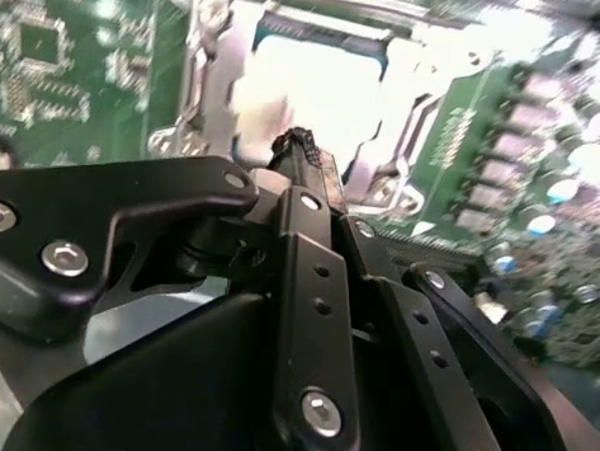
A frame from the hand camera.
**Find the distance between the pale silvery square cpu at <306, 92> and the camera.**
Roughly 16.0 centimeters.

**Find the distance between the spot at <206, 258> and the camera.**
Roughly 11.2 centimeters.

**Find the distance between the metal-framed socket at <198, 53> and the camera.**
Roughly 15.7 centimeters.

